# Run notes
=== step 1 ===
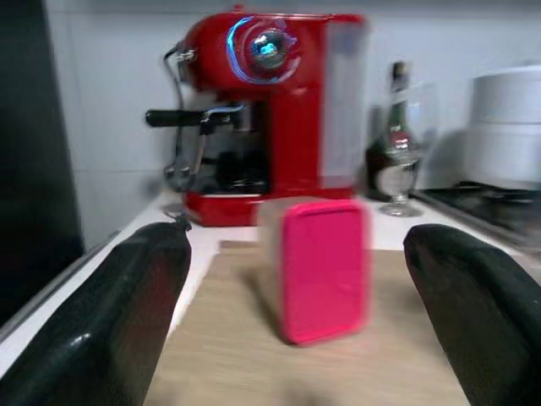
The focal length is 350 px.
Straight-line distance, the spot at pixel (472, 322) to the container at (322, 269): 15cm.
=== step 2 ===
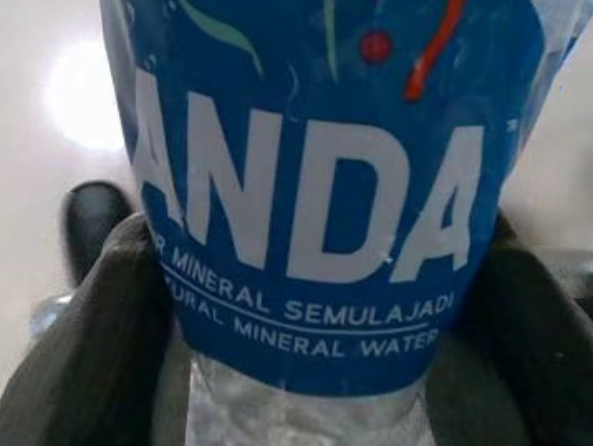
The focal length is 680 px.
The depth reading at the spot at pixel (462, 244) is 7cm.
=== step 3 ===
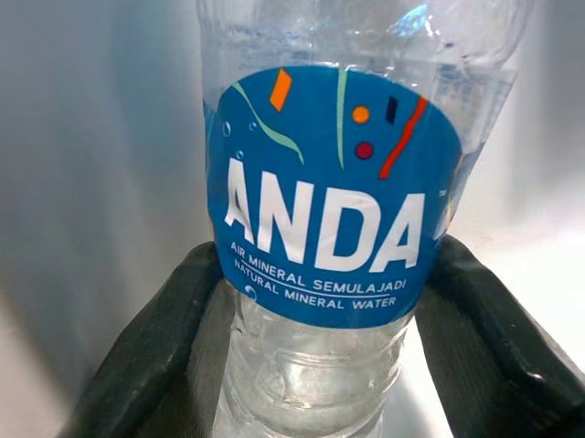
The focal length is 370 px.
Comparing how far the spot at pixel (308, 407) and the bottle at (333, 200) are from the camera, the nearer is the bottle at (333, 200).
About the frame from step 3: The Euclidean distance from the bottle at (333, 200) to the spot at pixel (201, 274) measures 3cm.
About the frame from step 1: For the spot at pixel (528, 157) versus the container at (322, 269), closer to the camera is the container at (322, 269).
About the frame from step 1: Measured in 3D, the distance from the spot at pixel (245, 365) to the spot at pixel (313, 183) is 30cm.
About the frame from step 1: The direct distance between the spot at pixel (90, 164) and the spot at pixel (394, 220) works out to 54cm.
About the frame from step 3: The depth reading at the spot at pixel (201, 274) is 7cm.
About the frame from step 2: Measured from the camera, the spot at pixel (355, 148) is 6cm away.
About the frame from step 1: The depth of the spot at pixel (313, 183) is 47cm.
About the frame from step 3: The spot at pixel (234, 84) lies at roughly 6cm from the camera.
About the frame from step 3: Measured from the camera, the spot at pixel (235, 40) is 7cm away.
